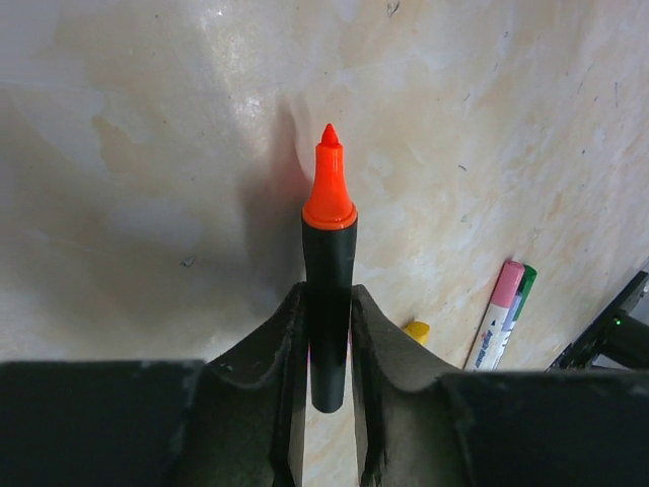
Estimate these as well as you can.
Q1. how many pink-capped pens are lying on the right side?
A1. Just one

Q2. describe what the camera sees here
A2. A dark gripper holds a black marker with an orange tip over a mottled beige surface, with a few other pens and a small yellow item nearby.

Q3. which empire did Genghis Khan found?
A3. The Mongol Empire

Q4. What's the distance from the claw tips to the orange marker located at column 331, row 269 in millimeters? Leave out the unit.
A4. 34

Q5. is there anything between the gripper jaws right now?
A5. Yes, there's something held between the jaws.

